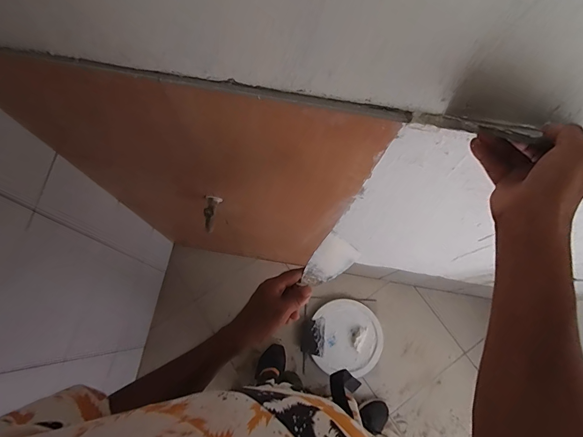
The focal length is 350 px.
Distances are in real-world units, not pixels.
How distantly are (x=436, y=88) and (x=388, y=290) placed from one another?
1382 millimetres

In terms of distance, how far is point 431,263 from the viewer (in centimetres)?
121.0

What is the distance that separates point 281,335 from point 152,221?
74.7cm

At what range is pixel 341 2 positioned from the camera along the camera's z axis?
0.296 metres

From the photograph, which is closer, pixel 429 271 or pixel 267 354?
pixel 429 271

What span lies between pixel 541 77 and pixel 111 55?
481 millimetres

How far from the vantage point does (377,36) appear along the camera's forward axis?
1.057ft

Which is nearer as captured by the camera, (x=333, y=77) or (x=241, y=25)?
(x=241, y=25)

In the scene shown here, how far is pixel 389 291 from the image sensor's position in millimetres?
1645

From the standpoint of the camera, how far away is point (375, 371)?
1548mm

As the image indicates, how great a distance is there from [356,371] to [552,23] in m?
1.479

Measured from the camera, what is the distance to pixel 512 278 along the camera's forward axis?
0.308 metres

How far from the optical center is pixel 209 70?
1.338ft

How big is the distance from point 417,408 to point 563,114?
1.519 m

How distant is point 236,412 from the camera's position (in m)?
0.315

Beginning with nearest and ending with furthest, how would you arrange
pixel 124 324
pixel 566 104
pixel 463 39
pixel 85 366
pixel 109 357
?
pixel 463 39, pixel 566 104, pixel 85 366, pixel 109 357, pixel 124 324

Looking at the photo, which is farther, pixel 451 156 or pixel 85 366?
pixel 85 366

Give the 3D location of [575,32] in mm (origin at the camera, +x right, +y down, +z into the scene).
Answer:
(234, -154, 294)

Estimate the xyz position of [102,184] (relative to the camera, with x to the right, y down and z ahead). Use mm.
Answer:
(-451, -82, 842)

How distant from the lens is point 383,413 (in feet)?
4.817

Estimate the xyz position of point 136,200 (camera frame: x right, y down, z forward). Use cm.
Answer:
(-46.5, -5.3, 106.0)

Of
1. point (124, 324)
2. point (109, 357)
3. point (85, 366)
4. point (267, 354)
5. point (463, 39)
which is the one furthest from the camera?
point (267, 354)

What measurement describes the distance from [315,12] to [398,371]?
1596 mm
